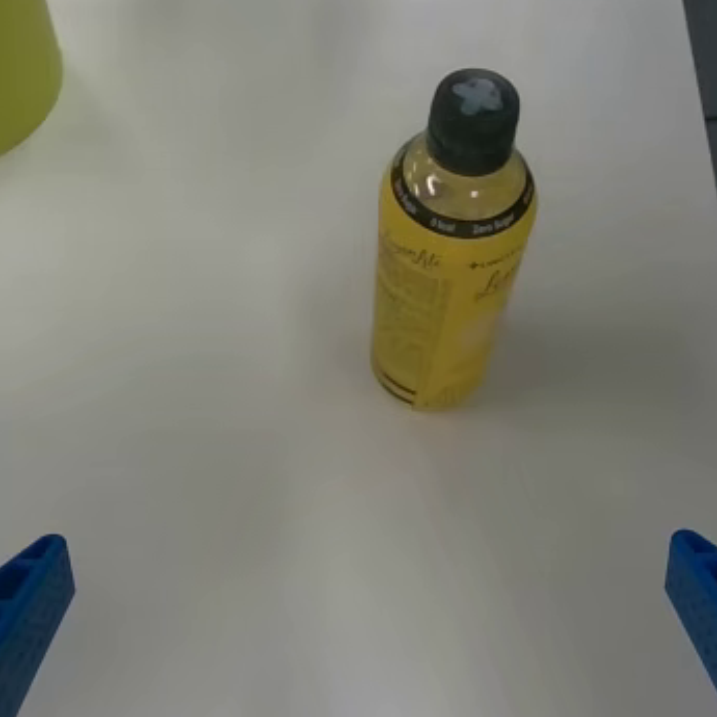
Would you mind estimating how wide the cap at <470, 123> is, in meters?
Roughly 0.028m.
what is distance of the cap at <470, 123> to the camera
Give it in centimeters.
Roughly 27.1cm.
